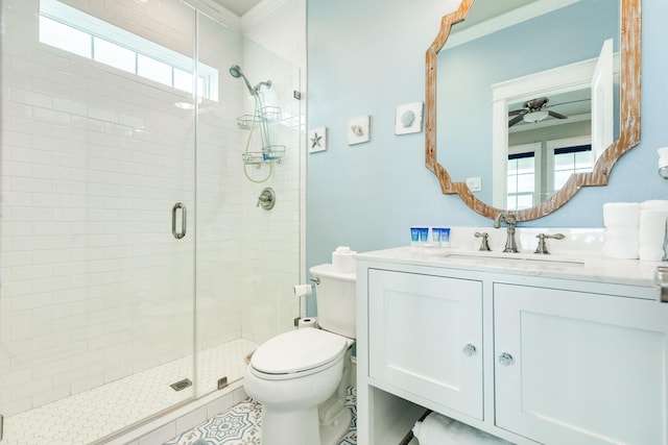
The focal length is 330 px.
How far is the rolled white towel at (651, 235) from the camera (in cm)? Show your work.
Edge pixels: (654, 209), (649, 261)
True size ≈ 17.2 cm
Size in pixels = √((654 - 649)² + (261 - 209)²) = 52 px
Depth = focal length · true size / size in pixels = 330 · 17.2 / 52 = 109.2 cm
